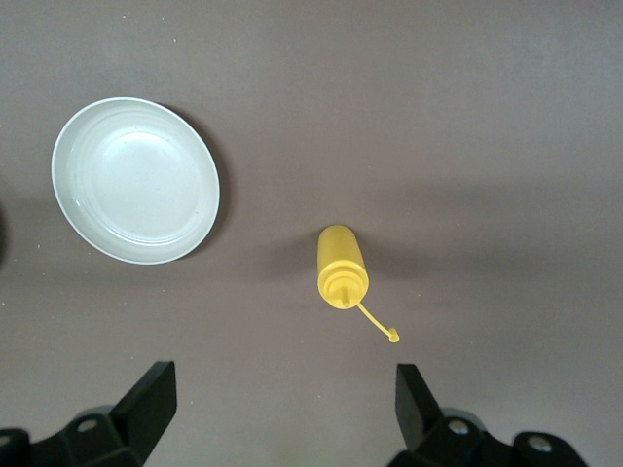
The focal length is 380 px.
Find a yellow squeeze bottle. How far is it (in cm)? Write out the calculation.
Location: (343, 276)
Edge pixels: (326, 300), (368, 281)
Size in pixels = sqrt((368 - 326)^2 + (300 - 281)^2) = 46 px
Actual size ≈ 4.3 cm
Distance = focal length * actual size / size in pixels = 380 * 4.3 / 46 = 35.5 cm
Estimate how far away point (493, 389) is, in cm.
54.6
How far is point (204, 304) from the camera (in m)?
0.514
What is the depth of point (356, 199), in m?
0.466
